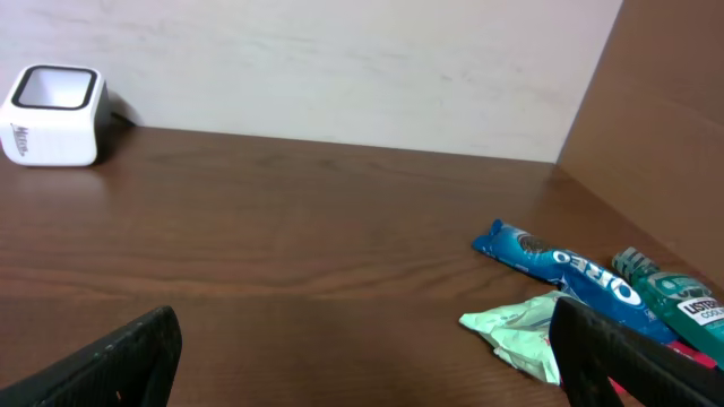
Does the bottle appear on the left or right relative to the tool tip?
Right for the bottle.
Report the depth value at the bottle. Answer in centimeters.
It's 35.6 cm away.
